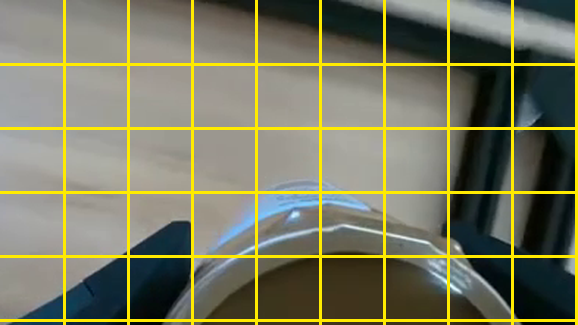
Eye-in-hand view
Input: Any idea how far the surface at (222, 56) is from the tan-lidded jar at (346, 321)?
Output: ~23.7 cm
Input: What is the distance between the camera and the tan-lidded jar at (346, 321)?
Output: I'd estimate 6.8 cm.
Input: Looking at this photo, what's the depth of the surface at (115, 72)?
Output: Close to 27.5 cm.
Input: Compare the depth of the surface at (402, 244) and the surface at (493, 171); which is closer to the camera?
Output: The surface at (402, 244) is closer to the camera.
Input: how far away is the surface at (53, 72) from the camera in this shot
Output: 27.0 cm.
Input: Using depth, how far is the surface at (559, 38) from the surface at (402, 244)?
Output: Somewhere around 30.3 cm.
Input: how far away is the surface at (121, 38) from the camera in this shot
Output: Looks like 27.5 cm.
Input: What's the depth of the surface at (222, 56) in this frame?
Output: It's about 28.4 cm away.
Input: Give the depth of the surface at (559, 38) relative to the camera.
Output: I'd estimate 31.0 cm.
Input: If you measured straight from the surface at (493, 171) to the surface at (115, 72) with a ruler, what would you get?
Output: It comes to 23.4 cm.
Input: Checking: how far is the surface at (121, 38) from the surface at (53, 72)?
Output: Roughly 4.3 cm in a straight line.
